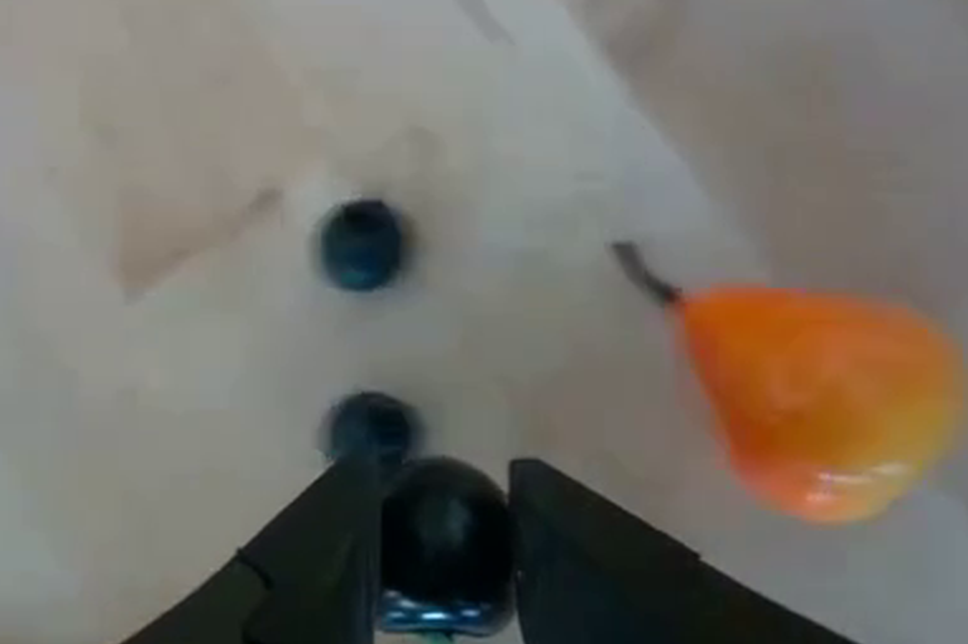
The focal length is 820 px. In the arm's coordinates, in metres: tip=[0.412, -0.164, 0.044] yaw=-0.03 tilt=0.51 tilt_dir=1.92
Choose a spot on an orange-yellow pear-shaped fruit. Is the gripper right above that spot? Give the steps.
Orange-yellow pear-shaped fruit: at (817, 400)
Where the gripper would land: (447, 487)
Gap right in the picture ~ 0.047 m
Gap up in the picture ~ 0.011 m
Picture right, in the arm's axes = (cos(yaw), sin(yaw)) = (cos(-0.03), sin(-0.03)) = (1.000, -0.030)
Picture up, in the arm's axes = (-sin(yaw), cos(yaw)) = (0.030, 1.000)
Move = gap right * picture right + gap up * picture up = 0.047 * (1.000, -0.030) + 0.011 * (0.030, 1.000) = (0.047, 0.010) m
New position = tip + move = (0.412, -0.164) + (0.047, 0.010) = (0.459, -0.154) m
Length of the move = sqrt(0.047**2 + 0.010**2) = 0.048 m
Lined up (within 0.02 m)? 0.048 >= 0.02, so no
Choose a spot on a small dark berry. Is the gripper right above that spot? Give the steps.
Small dark berry: at (443, 559)
Where the gripper would land: (447, 487)
Gap right in the picture ~ -0.001 m
Gap up in the picture ~ -0.010 m
Picture right, in the arm's axes = (cos(yaw), sin(yaw)) = (cos(-0.03), sin(-0.03)) = (1.000, -0.030)
Picture up, in the arm's axes = (-sin(yaw), cos(yaw)) = (0.030, 1.000)
Move = gap right * picture right + gap up * picture up = -0.001 * (1.000, -0.030) + (-0.010) * (0.030, 1.000) = (-0.001, -0.010) m
New position = tip + move = (0.412, -0.164) + (-0.001, -0.010) = (0.411, -0.174) m
Length of the move = sqrt((-0.001)**2 + (-0.010)**2) = 0.010 m
Lined up (within 0.02 m)? 0.010 < 0.02, so yes
